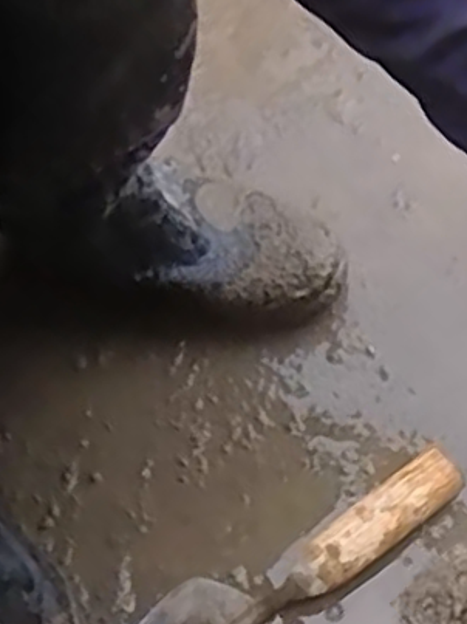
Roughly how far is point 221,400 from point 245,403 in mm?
17

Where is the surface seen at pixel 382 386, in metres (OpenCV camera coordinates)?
(0.104, 0.051, 0.608)

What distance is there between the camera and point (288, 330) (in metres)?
0.636

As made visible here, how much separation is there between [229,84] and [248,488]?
347mm

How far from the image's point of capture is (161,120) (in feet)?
1.650

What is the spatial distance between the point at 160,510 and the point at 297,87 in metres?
0.369

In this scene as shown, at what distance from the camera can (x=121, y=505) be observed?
58.8 centimetres

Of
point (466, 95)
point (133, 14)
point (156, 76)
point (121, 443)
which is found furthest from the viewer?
point (121, 443)

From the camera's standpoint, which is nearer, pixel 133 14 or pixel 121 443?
pixel 133 14

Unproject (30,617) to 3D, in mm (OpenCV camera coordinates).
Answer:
(-121, 180, 514)

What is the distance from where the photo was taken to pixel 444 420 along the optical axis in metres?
0.592

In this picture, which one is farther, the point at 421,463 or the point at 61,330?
the point at 61,330

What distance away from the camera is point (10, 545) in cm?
54.5

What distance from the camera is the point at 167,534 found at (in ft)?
1.890

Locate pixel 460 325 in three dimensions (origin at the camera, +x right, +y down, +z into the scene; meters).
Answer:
(0.163, 0.010, 0.628)

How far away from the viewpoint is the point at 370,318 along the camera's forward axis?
25.11 inches

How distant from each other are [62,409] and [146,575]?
13.6 centimetres

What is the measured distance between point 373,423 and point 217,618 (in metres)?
0.168

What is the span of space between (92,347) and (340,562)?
0.820 ft

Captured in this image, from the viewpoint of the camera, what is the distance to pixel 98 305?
656mm

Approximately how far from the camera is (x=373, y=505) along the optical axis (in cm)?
52.5

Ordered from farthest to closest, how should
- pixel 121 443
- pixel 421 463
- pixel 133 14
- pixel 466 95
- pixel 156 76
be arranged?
pixel 121 443, pixel 421 463, pixel 156 76, pixel 133 14, pixel 466 95

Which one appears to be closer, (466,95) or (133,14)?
(466,95)
